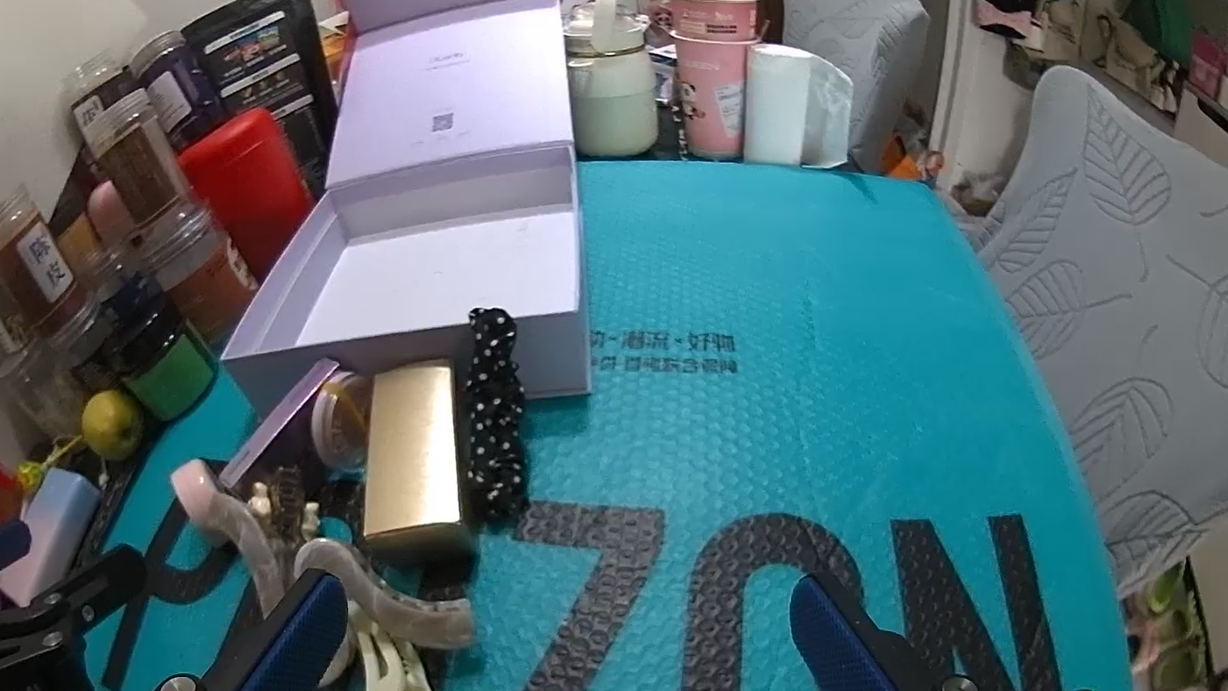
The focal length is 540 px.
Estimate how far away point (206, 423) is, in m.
0.333
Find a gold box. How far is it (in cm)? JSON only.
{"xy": [416, 513], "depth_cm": 22.4}
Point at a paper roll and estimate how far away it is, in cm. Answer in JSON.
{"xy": [777, 74], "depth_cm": 39.5}
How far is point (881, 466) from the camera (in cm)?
25.0
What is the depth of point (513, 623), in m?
0.225
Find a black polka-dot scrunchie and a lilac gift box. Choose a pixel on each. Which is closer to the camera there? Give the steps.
Black polka-dot scrunchie: pixel (494, 395), depth ~ 25.3 cm
Lilac gift box: pixel (446, 209), depth ~ 44.5 cm
Depths: 25.3 < 44.5
Answer: black polka-dot scrunchie
